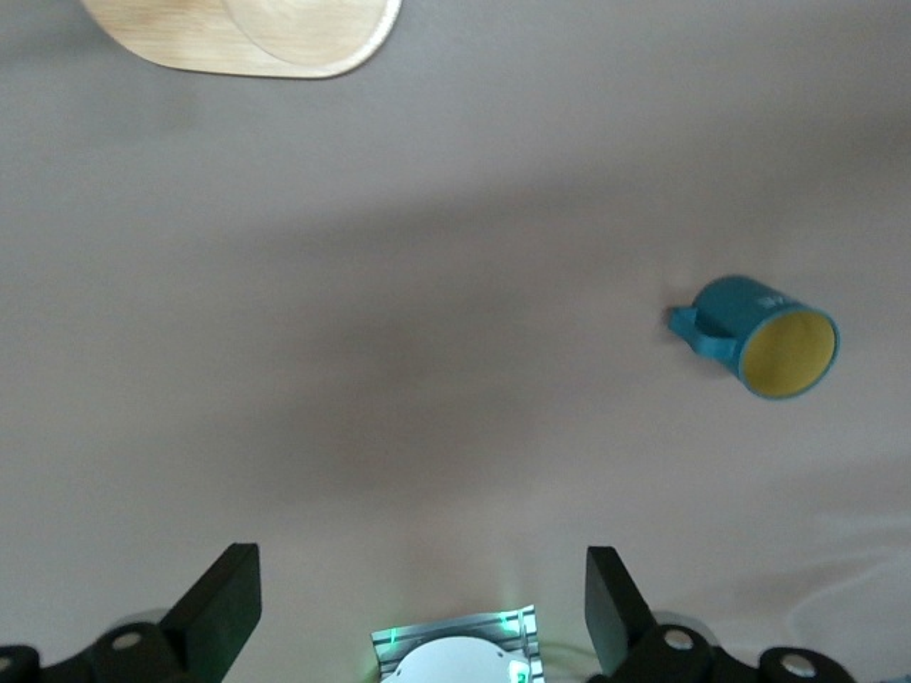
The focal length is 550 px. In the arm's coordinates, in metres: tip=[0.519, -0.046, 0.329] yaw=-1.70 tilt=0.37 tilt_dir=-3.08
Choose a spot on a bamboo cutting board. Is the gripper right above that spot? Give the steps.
Bamboo cutting board: at (289, 39)
Where the gripper would land: (416, 250)
Error right in the picture ≈ -0.080 m
Error up in the picture ≈ 0.159 m
Picture right, in the arm's axes = (cos(yaw), sin(yaw)) = (cos(-1.70), sin(-1.70)) = (-0.129, -0.992)
Picture up, in the arm's axes = (-sin(yaw), cos(yaw)) = (0.992, -0.129)
Move = error right × picture right + error up × picture up = -0.080 × (-0.129, -0.992) + 0.159 × (0.992, -0.129) = (0.168, 0.059) m
Goal = tip + move = (0.519, -0.046) + (0.168, 0.059) = (0.687, 0.013) m
Length of the move = √(0.168² + 0.059²) = 0.178 m
Lined up (within 0.02 m)? 0.178 ≥ 0.02, so no
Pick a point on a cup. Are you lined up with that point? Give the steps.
Cup: at (783, 363)
Where the gripper would land: (416, 250)
Error right in the picture ≈ 0.301 m
Error up in the picture ≈ -0.089 m
Picture right, in the arm's axes = (cos(yaw), sin(yaw)) = (cos(-1.70), sin(-1.70)) = (-0.129, -0.992)
Picture up, in the arm's axes = (-sin(yaw), cos(yaw)) = (0.992, -0.129)
Move = error right × picture right + error up × picture up = 0.301 × (-0.129, -0.992) + (-0.089) × (0.992, -0.129) = (-0.127, -0.287) m
Goal = tip + move = (0.519, -0.046) + (-0.127, -0.287) = (0.392, -0.333) m
Length of the move = √((-0.127)² + (-0.287)²) = 0.314 m
Lined up (within 0.02 m)? 0.314 ≥ 0.02, so no
